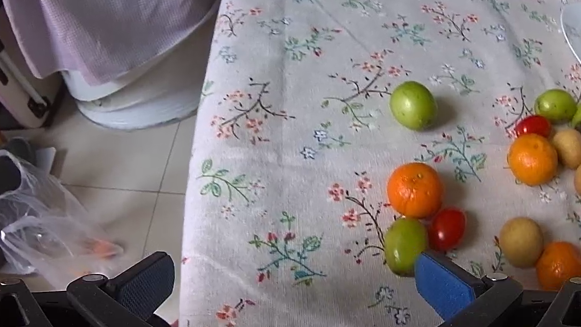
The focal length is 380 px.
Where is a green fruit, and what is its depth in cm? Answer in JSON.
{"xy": [412, 104], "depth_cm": 23.0}
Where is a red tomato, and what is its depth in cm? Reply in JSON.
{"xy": [446, 230], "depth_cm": 19.2}
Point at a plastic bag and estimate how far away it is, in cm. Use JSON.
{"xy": [55, 228], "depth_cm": 38.6}
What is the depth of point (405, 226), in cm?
18.7
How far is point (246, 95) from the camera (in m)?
0.26
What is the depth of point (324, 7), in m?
0.32
